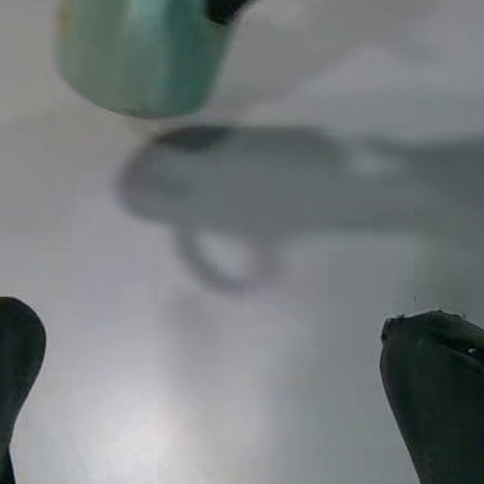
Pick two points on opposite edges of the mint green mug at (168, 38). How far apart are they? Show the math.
Real size: about 7.2 cm
Edges: (58, 38), (229, 38)
Size in pixels = 229 - 58 = 171 px
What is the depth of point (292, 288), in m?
0.221
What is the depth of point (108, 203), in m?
0.272
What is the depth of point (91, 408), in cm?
20.7
